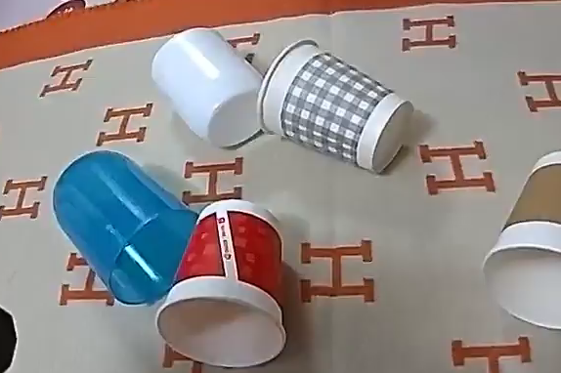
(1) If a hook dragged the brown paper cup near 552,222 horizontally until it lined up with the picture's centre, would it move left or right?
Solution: Left
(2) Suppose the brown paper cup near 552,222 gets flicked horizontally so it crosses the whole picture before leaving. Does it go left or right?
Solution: Left
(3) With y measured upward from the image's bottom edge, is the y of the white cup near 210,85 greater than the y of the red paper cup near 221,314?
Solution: Yes
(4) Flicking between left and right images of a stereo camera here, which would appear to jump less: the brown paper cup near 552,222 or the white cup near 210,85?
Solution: The white cup
